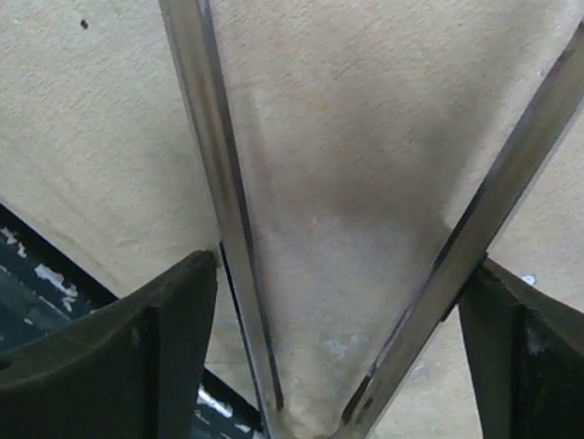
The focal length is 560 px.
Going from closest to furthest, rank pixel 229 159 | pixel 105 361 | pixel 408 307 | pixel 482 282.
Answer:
pixel 105 361 → pixel 482 282 → pixel 229 159 → pixel 408 307

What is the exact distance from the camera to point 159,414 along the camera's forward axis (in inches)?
3.95

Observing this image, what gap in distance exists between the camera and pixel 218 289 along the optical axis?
5.81 inches

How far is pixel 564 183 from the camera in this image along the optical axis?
0.436 feet

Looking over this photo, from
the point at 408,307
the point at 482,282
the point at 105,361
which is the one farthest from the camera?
the point at 408,307

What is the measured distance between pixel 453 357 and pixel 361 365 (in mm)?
29

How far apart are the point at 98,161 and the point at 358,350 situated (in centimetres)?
9.2

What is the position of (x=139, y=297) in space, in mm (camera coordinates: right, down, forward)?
(-29, 15, 110)

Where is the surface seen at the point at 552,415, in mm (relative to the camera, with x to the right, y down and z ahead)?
(37, 28, 77)

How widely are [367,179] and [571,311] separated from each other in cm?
5.9

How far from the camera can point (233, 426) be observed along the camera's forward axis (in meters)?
0.19

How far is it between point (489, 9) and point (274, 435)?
0.15 m

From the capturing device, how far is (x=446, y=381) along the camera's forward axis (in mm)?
174

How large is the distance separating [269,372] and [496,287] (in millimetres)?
90

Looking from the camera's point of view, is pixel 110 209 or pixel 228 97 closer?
pixel 228 97

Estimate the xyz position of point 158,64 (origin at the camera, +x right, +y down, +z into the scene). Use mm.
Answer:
(-30, -35, 127)

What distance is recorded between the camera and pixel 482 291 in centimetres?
11.4

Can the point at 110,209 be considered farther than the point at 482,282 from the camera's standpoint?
Yes

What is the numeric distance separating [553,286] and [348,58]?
86 millimetres

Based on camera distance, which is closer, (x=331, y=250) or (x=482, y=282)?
(x=482, y=282)

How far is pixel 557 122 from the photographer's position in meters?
0.12

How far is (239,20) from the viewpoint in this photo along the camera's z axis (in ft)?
0.39

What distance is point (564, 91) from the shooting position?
0.12 metres
